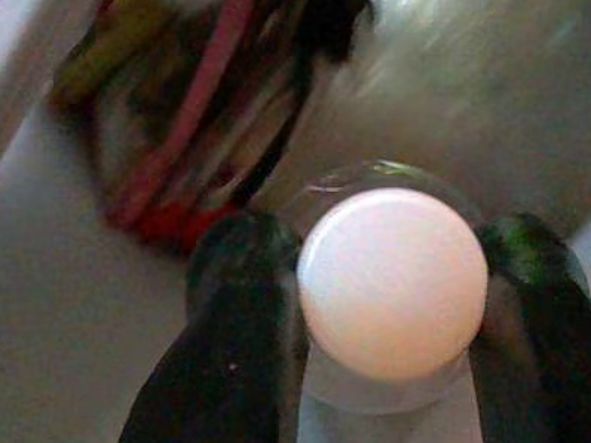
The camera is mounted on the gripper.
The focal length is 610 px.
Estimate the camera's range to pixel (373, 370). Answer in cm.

8.0 cm

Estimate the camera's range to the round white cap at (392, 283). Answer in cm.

8.1 cm

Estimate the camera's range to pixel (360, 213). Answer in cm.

8.5 cm

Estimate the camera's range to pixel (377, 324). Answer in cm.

8.1 cm

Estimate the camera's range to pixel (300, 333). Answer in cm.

7.7 cm

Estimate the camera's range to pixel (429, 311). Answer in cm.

8.0 cm

